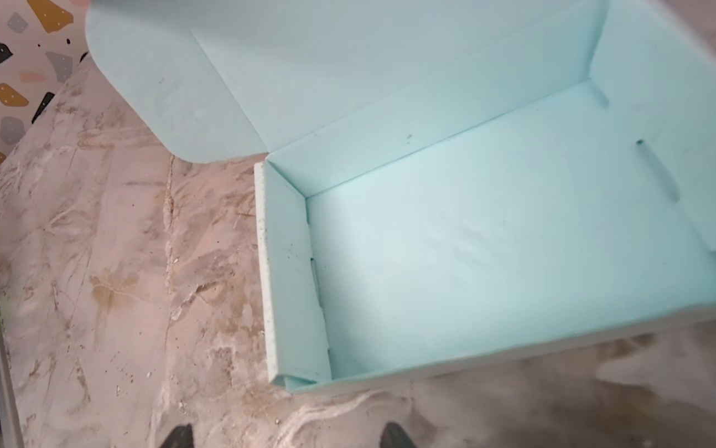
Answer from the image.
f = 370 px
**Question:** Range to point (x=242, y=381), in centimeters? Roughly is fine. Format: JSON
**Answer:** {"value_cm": 18}

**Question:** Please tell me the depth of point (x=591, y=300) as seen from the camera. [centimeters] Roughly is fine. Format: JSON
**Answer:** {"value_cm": 15}

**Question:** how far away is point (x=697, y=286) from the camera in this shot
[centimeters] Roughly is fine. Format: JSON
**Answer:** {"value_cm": 14}

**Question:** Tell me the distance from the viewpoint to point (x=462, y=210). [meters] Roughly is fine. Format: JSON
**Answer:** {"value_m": 0.18}

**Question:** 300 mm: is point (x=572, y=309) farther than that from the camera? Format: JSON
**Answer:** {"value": false}

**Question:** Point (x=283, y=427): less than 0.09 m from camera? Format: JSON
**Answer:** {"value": false}

